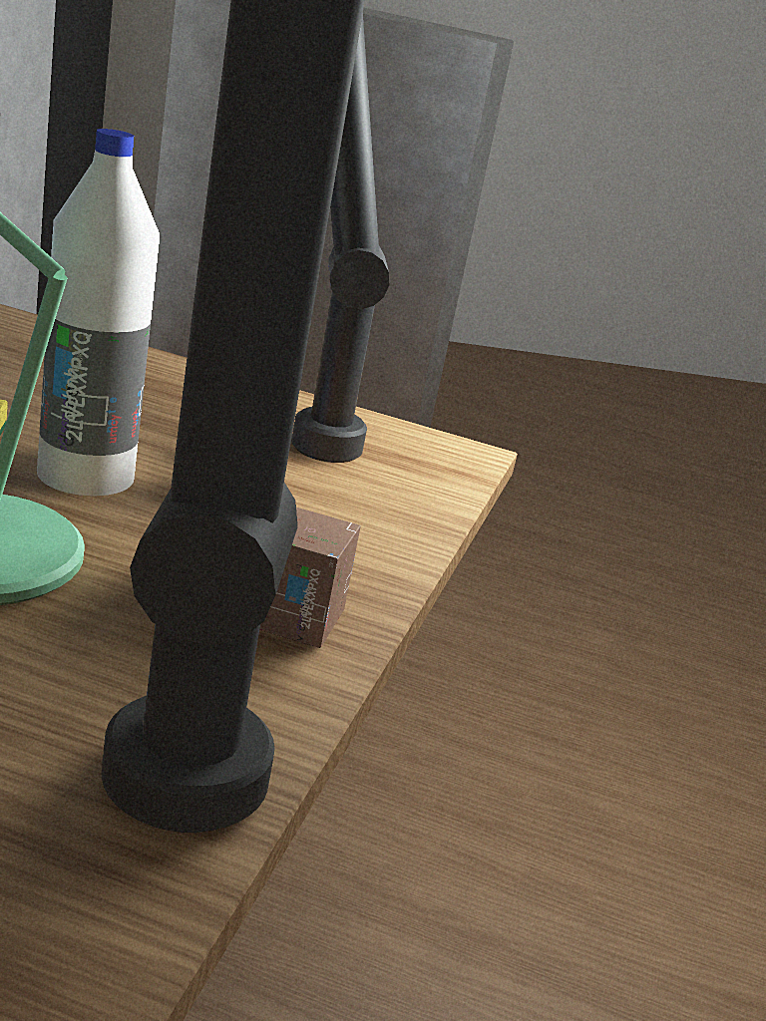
### Estimate how far the bottle located at (99, 327) lies from pixel (197, 655) in the physical scene.
427mm.

### I'd like the distance from the camera to the bottle located at (99, 327).
1004mm.

### Measured from the camera, is pixel (335, 510) farther than pixel (197, 655)? Answer yes or no.
Yes.

### Which object, pixel (138, 580) or pixel (387, 360), has more distance to the camera?
Pixel (387, 360).

### From where this photo was taken, how far away is pixel (193, 633)?
653mm.

### From the camera, how far is pixel (324, 353)?
1212mm.

